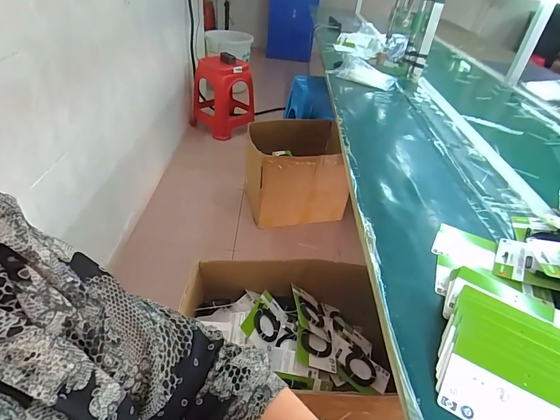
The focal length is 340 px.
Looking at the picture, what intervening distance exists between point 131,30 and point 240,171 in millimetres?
1004

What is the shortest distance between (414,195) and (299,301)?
15.97 inches

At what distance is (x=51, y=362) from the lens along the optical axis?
181 millimetres

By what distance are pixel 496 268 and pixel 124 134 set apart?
5.095 ft

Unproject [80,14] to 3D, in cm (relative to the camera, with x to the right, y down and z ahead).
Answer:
(-62.3, -61.0, 105.9)

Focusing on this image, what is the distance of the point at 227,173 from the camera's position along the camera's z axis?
7.287 ft

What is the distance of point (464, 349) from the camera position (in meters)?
0.445

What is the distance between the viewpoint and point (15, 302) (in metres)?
0.174

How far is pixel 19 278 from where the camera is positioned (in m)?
0.175

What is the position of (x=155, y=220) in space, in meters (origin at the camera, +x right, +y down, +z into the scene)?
(-0.838, 0.070, 2.280)

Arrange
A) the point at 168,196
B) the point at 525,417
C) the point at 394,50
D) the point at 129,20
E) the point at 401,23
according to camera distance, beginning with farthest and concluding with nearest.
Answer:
the point at 168,196, the point at 394,50, the point at 401,23, the point at 129,20, the point at 525,417

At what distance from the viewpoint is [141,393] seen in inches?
10.59

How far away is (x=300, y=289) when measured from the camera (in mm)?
994

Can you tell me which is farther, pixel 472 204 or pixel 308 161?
pixel 308 161

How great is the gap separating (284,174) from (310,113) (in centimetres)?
62.2

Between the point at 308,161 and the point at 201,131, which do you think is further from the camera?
the point at 201,131

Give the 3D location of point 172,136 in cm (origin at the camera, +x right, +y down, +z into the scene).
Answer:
(-63.4, -43.3, 200.5)

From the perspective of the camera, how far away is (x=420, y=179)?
2.744 ft

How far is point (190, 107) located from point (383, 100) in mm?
1534

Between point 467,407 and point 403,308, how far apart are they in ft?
0.479

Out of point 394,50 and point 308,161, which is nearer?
point 308,161

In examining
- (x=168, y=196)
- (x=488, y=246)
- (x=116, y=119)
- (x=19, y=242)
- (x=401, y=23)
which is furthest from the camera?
(x=168, y=196)

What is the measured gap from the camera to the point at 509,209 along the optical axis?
764 millimetres
